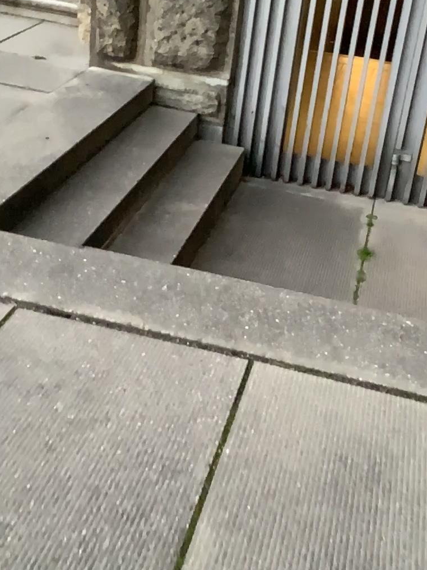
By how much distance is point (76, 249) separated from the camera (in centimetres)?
312

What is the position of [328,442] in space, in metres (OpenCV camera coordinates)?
(0.30, 0.40, 2.36)

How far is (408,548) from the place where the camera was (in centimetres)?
206

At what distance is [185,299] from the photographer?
9.42 ft

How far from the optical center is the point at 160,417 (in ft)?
7.79

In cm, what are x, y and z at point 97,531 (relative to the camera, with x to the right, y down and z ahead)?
(-25, 53, 199)

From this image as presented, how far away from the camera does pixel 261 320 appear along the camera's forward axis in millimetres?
2833

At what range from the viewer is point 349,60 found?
487cm

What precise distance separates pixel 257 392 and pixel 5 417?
27.1 inches

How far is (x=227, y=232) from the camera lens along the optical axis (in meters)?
4.58

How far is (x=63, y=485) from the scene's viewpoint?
2103mm

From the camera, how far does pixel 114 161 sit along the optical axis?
4.26 m

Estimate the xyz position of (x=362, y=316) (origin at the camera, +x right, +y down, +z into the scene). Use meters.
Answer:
(0.48, 0.10, 2.93)
